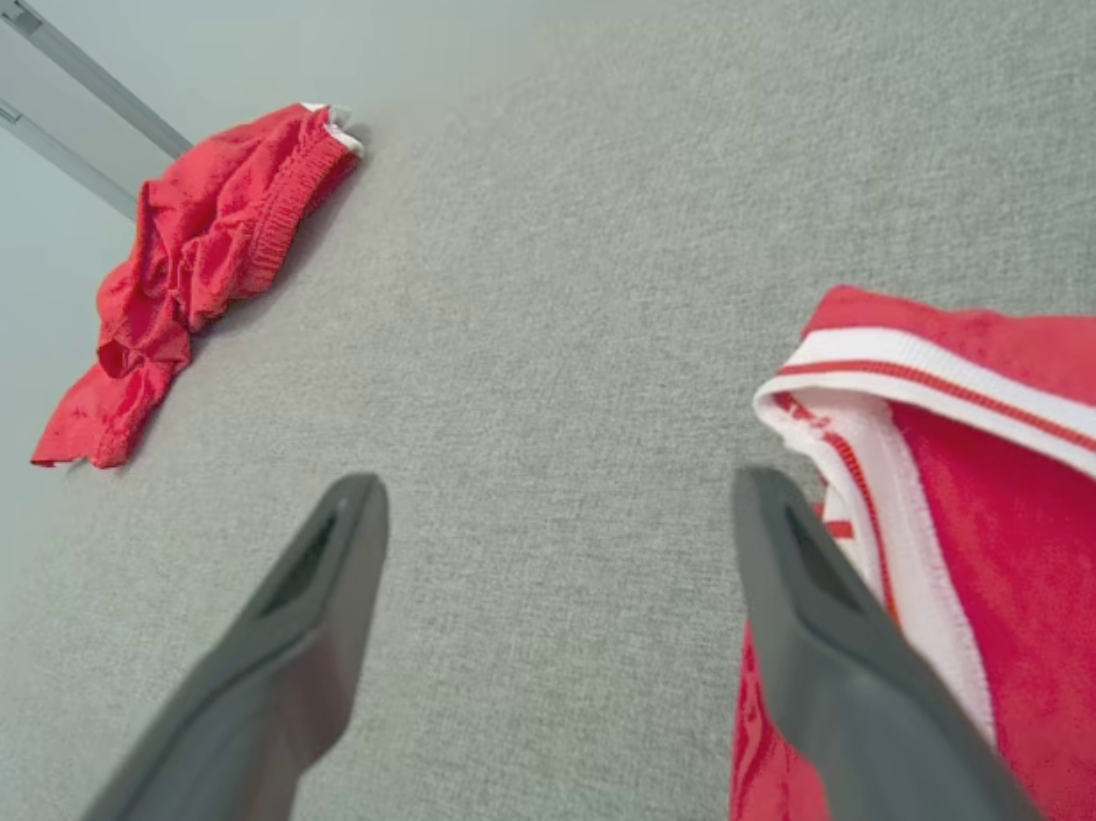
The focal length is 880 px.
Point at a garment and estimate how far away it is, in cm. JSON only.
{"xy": [254, 176], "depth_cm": 44.7}
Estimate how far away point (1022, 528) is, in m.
0.147
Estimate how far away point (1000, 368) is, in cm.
14.8
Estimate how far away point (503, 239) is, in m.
0.332
